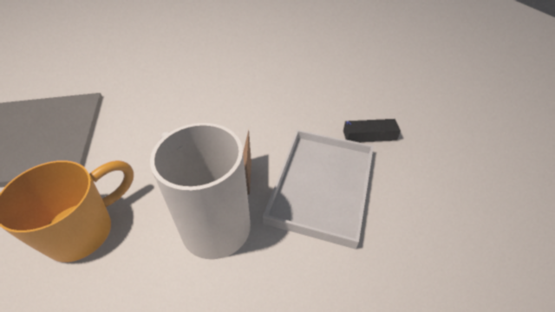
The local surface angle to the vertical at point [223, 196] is 0 degrees.
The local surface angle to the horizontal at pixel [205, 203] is 90 degrees.
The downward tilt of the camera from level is 48 degrees.
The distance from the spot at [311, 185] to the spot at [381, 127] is 4.8 in.
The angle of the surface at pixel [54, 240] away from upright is 5 degrees.
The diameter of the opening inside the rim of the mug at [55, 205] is 2.8 in.
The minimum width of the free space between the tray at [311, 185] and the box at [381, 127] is 0.4 in.
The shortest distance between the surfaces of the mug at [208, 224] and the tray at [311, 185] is 0.5 in.
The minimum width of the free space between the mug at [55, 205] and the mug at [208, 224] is 1.5 in.
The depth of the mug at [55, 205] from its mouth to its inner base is 2.4 in.
